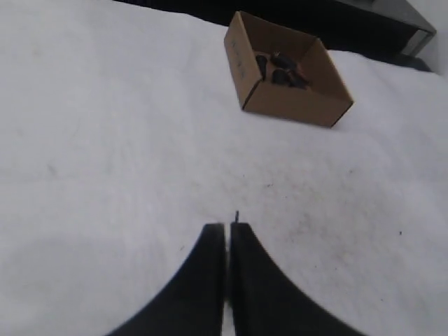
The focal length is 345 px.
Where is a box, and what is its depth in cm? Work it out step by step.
Position in the image: (294, 108)
Opposite edges: (227, 55), (352, 98)
Apparent span = sqrt((352 - 227)**2 + (98 - 55)**2) = 132 px
Physical span ~ 18.4 cm
Distance = focal length * physical span / apparent span = 345 * 18.4 / 132 = 48.1 cm
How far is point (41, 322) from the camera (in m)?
0.215
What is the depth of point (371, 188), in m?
0.440
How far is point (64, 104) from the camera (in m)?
0.329
